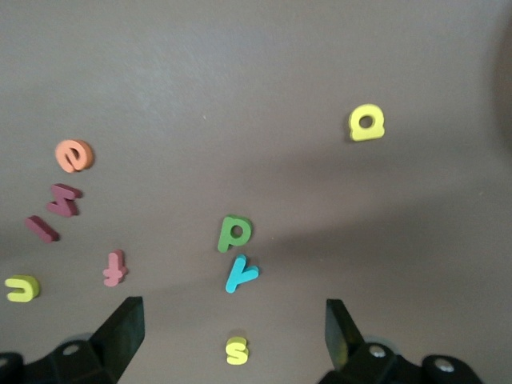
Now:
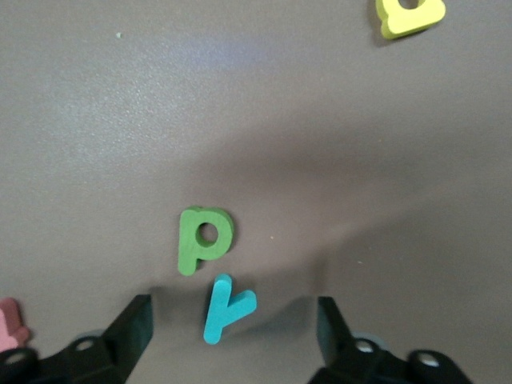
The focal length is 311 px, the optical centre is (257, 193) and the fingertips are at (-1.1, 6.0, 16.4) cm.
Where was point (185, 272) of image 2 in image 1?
[221, 250]
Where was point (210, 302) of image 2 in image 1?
[232, 270]
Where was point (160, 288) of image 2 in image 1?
[205, 257]
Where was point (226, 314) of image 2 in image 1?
[240, 277]
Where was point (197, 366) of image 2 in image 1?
[218, 304]
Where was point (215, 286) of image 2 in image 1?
[236, 261]
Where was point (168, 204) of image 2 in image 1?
[216, 211]
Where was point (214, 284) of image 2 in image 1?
[236, 259]
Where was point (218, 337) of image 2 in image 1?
[234, 289]
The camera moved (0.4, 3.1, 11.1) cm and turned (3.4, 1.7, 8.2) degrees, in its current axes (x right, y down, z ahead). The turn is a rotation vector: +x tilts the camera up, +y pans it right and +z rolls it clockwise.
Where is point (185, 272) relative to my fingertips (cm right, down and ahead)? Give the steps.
In image 1: (221, 250)
Lens distortion: small
With the camera's turn undone = (221, 250) rotated by (-3.4, -1.7, -8.2) degrees = (221, 275)
Parallax in x = 221 − 185 = 36 px
Pixels from centre = 221 − 257 = -36 px
Depth = (focal length × move right − pixels from centre × move ahead) ÷ parallax = (311 × 0.4 − (-36) × 11.1) ÷ 36 = (124.4 − (-399.6)) ÷ 36 = 524 ÷ 36 = 14.6 cm
Right of the camera = (x − centre x) × depth ÷ focal length = (185 − 257) × 14.6 ÷ 311 = -3.4 cm
Down from the camera = (y − centre y) × depth ÷ focal length = (272 − 193) × 14.6 ÷ 311 = 3.7 cm
Offset = (right, down, depth) − fingertips = (-3.4, 3.7, 14.6) − (-1.1, 6.0, 16.4) = (-2.3, -2.3, -1.8) cm
If I closed now, would that point be between the fingertips? no
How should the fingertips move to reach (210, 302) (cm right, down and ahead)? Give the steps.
In image 1: (232, 270)
Lens distortion: small
With the camera's turn undone = (232, 270) rotated by (-3.4, -1.7, -8.2) degrees = (235, 294)
Parallax in x = 235 − 210 = 25 px
Pixels from centre = 235 − 257 = -22 px
Depth = (focal length × move right − pixels from centre × move ahead) ÷ parallax = (311 × 0.4 − (-22) × 11.1) ÷ 25 = (124.4 − (-244.2)) ÷ 25 = 368.6 ÷ 25 = 14.7 cm
Right of the camera = (x − centre x) × depth ÷ focal length = (210 − 257) × 14.7 ÷ 311 = -2.2 cm
Down from the camera = (y − centre y) × depth ÷ focal length = (302 − 193) × 14.7 ÷ 311 = 5.2 cm
Offset = (right, down, depth) − fingertips = (-2.2, 5.2, 14.7) − (-1.1, 6.0, 16.4) = (-1.1, -0.8, -1.7) cm
If I closed now, would that point be between the fingertips? yes
